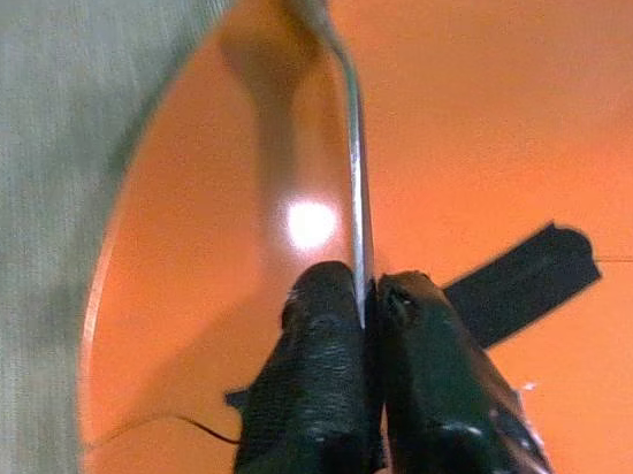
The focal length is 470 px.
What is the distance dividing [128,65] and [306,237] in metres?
0.077

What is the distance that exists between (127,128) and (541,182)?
0.389 ft

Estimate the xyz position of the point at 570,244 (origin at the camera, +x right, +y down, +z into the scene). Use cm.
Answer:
(6.9, 0.2, 12.6)

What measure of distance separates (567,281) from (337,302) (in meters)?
0.078

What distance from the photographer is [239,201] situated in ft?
0.404

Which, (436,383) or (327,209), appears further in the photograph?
(327,209)

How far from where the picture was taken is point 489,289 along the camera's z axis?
11.8 cm

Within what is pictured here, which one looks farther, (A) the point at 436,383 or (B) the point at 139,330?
(B) the point at 139,330

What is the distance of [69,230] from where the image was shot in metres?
0.131

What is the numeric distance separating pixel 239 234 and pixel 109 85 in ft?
0.207

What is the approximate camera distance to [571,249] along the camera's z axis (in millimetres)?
126

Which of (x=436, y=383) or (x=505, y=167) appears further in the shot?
(x=505, y=167)

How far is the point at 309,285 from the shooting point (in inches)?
3.21

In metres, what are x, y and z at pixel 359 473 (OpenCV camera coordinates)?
(0.006, 0.031, 0.060)

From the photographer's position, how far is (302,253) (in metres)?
0.120

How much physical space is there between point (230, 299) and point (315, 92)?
59mm

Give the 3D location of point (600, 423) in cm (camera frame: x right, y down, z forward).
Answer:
(7.2, 4.8, 11.6)

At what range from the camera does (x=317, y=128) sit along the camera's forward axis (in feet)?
0.411

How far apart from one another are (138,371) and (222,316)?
2.4 centimetres

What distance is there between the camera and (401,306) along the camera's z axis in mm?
78

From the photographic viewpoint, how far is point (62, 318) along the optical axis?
0.127m
